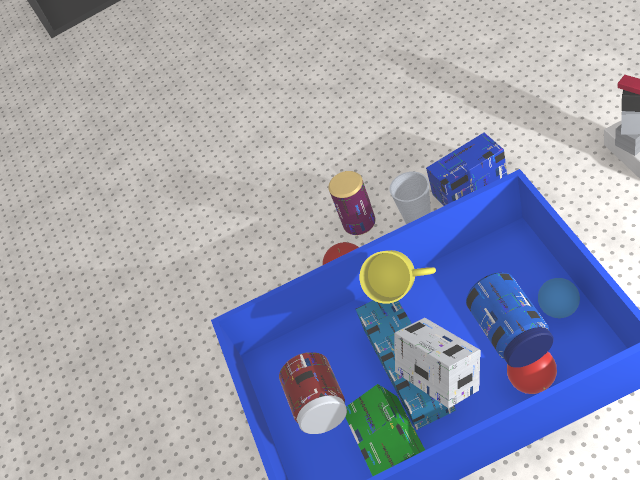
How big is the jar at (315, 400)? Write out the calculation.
True size ≈ 12.6 cm
Edge pixels: (297, 355), (328, 430)
Apparent size = √((328 - 297)² + (430 - 355)²) = 81 px
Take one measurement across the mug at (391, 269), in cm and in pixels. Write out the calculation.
True size ≈ 8.1 cm
Edge pixels: (378, 252), (407, 290)
Apparent size = √((407 - 378)² + (290 - 252)²) = 48 px
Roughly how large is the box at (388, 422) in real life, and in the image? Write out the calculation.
True size ≈ 9.0 cm
Edge pixels: (356, 439), (406, 414)
Apparent size = √((406 - 356)² + (439 - 414)²) = 56 px
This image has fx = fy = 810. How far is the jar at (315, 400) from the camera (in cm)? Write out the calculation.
Distance from the camera = focal length · true size / apparent size = 810 · 12.6 / 81 = 126.0 cm
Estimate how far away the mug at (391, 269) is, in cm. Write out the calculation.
Distance from the camera = focal length · true size / apparent size = 810 · 8.1 / 48 = 136.7 cm
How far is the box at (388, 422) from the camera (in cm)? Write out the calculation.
Distance from the camera = focal length · true size / apparent size = 810 · 9.0 / 56 = 130.2 cm
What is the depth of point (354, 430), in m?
1.259
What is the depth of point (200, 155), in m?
1.858
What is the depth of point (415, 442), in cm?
123.5
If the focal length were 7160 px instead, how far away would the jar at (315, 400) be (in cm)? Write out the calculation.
Distance from the camera = focal length · true size / apparent size = 7160 · 12.6 / 81 = 1113.8 cm
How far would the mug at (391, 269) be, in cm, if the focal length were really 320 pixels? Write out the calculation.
Distance from the camera = focal length · true size / apparent size = 320 · 8.1 / 48 = 54.0 cm
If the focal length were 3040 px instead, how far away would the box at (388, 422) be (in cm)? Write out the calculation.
Distance from the camera = focal length · true size / apparent size = 3040 · 9.0 / 56 = 488.6 cm
